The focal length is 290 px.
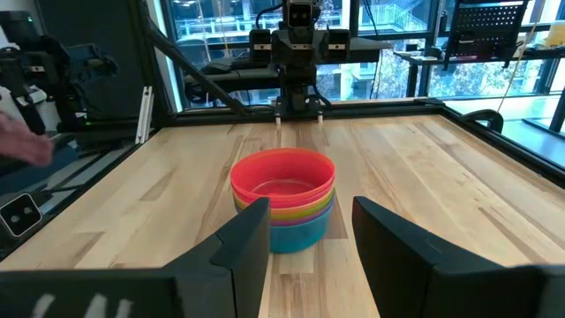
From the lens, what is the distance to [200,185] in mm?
470

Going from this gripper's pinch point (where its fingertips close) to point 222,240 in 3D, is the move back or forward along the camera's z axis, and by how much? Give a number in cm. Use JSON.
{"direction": "back", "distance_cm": 3.9}

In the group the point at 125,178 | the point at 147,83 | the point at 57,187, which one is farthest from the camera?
the point at 147,83

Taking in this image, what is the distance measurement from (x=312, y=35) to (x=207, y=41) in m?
3.272

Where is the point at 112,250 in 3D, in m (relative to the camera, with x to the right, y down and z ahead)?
(-0.209, 0.109, 0.339)

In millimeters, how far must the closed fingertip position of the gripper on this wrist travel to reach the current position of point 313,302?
193

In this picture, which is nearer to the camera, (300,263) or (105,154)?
(300,263)

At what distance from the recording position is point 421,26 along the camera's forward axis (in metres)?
3.229

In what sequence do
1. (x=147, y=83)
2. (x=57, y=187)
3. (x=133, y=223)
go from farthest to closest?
(x=147, y=83)
(x=57, y=187)
(x=133, y=223)

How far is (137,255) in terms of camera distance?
1.082ft

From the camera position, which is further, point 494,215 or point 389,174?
point 389,174

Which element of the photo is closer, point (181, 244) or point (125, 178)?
point (181, 244)

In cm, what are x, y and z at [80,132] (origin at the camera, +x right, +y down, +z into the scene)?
(-56.9, -7.3, 78.1)

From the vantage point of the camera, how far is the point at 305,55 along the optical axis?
0.544 meters

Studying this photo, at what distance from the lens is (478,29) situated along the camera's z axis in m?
2.104

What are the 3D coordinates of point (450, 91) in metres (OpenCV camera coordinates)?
(1.930, -0.804, 3.378)

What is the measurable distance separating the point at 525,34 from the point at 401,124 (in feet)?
7.807

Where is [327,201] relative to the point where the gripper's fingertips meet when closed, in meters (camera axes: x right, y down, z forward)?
(0.033, 0.027, 0.198)

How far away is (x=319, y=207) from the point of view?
0.298 meters

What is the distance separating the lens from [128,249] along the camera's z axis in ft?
1.115

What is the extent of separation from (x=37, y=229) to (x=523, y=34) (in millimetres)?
3043

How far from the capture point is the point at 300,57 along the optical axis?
0.550 m

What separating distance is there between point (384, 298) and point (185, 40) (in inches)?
150.90

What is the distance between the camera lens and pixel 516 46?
7.125 ft

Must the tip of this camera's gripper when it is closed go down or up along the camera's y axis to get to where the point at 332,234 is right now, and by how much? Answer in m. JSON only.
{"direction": "down", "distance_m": 0.072}

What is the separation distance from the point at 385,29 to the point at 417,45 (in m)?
0.397

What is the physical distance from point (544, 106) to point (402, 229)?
4455 millimetres
